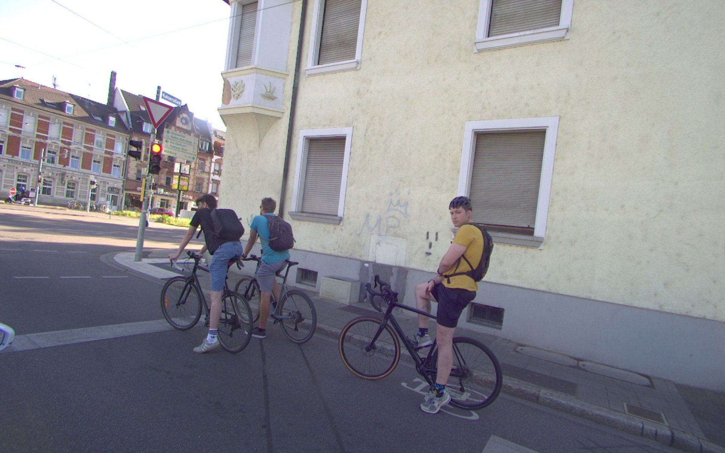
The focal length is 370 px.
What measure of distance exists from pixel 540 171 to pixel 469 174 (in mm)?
1166

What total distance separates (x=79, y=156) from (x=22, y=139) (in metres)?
6.06

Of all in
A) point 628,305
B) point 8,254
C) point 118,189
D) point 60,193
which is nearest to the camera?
point 628,305

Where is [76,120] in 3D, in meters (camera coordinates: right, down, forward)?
(-37.34, -14.47, 48.40)

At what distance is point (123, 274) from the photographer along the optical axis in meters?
8.29

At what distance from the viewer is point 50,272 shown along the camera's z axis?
7419 millimetres

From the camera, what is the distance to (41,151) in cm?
4220

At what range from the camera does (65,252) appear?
10.3 metres

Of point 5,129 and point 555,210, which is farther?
point 5,129

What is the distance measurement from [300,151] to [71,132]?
5509 centimetres

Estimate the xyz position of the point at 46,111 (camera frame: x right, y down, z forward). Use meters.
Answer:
(-38.89, -14.66, 45.56)

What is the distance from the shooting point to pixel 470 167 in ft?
22.1

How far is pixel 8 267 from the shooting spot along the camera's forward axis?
23.8 feet

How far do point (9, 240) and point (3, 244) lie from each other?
1.08m

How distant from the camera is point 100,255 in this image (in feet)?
35.0

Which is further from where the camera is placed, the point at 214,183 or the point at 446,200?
the point at 214,183

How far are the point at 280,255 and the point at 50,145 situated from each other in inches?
2270

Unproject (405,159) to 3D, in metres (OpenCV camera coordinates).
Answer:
(0.82, -1.48, 7.43)

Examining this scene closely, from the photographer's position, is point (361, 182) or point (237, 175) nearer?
point (361, 182)

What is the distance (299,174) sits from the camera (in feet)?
29.1

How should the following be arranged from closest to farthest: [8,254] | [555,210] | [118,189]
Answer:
1. [555,210]
2. [8,254]
3. [118,189]

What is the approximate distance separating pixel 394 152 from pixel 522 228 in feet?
9.28

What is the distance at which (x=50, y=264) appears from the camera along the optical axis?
8306mm
